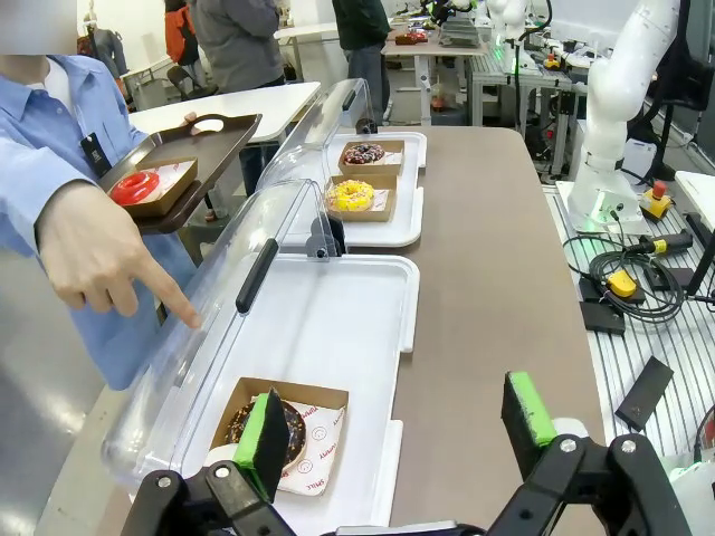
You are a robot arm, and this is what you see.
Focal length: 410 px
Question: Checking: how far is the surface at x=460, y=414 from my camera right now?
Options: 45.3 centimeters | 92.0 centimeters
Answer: 45.3 centimeters

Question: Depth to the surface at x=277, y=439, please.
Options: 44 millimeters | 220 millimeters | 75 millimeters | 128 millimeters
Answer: 128 millimeters

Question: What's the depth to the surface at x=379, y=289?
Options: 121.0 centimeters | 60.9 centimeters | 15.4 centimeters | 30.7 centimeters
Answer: 60.9 centimeters

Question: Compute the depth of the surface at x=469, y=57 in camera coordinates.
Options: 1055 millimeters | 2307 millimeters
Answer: 2307 millimeters

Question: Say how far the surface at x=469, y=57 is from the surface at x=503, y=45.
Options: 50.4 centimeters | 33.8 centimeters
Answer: 33.8 centimeters

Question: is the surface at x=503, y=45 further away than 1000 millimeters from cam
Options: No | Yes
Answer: Yes

